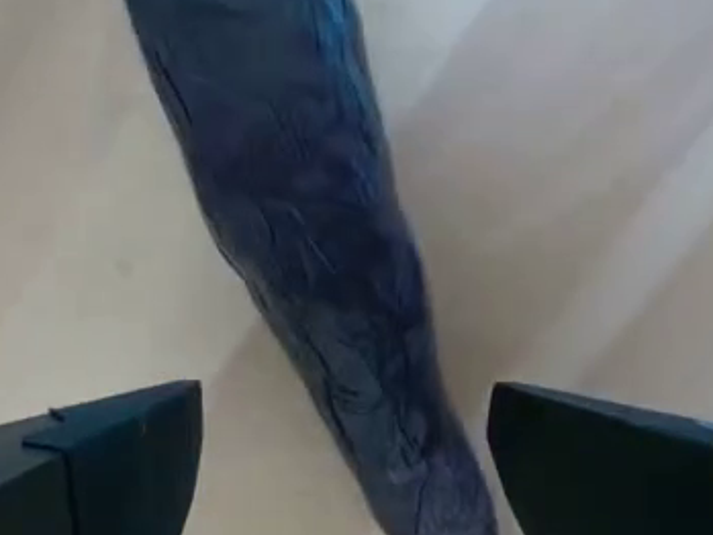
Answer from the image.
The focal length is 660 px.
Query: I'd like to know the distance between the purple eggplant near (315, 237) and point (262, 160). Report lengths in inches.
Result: 0.6
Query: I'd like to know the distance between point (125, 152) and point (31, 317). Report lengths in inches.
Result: 1.6
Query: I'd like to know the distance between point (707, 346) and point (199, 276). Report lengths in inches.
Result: 4.1
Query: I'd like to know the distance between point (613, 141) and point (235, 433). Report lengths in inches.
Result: 3.8
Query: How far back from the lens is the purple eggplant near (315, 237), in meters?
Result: 0.102
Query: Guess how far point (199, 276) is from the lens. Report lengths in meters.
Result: 0.137
